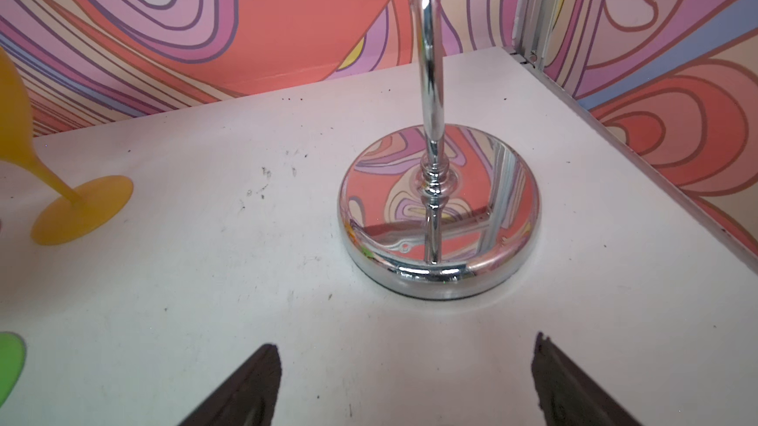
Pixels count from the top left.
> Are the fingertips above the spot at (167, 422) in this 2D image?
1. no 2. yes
2
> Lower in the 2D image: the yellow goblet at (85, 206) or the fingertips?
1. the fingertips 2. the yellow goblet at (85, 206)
1
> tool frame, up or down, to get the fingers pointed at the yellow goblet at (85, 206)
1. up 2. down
2
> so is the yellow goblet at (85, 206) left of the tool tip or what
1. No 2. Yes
2
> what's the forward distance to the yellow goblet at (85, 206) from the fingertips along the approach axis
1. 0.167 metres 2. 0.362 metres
1
